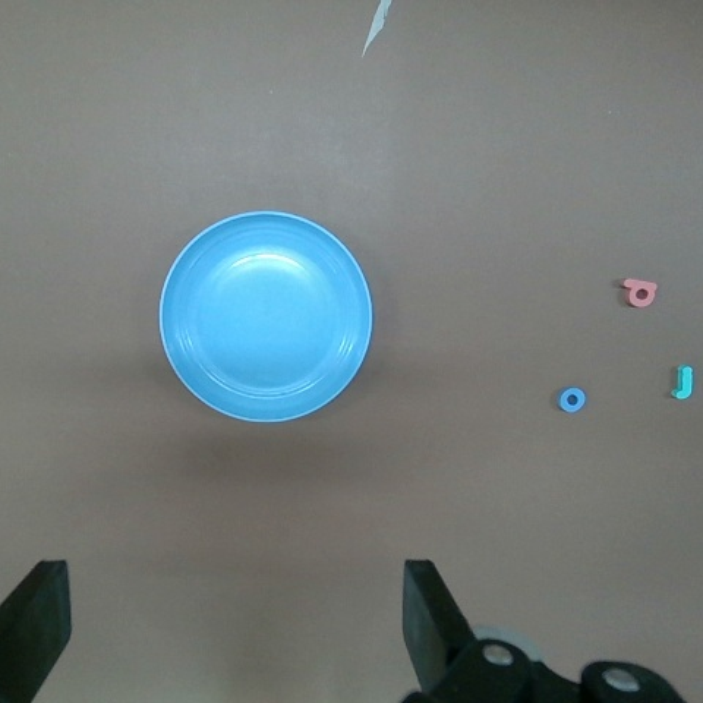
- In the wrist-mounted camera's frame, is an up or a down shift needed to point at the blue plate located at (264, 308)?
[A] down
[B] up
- [B]
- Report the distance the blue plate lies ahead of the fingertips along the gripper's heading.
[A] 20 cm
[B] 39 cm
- [B]
